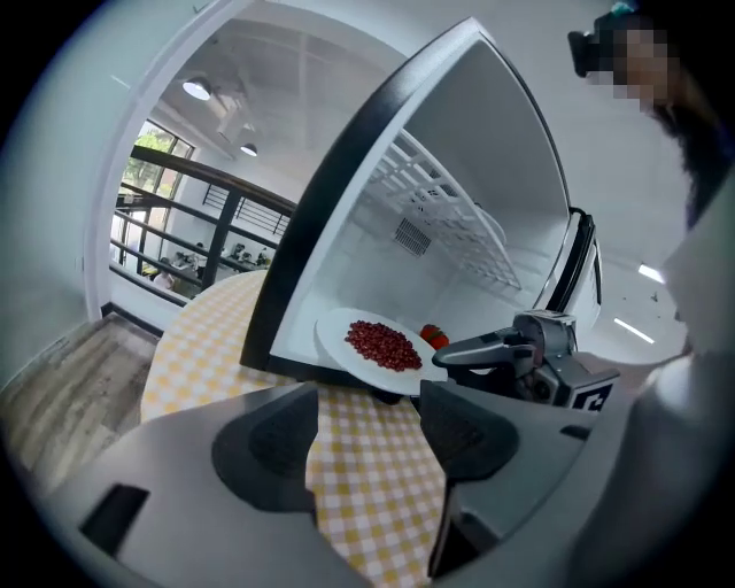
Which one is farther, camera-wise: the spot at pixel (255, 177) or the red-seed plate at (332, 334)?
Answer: The spot at pixel (255, 177), I'd say.
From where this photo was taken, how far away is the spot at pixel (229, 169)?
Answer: It's 301 centimeters away.
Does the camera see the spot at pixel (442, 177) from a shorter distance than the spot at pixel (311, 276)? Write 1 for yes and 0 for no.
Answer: 0
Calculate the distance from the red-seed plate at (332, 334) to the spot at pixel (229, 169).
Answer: That's roughly 542 centimeters.
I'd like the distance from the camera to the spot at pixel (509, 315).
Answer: That's 30 centimeters.
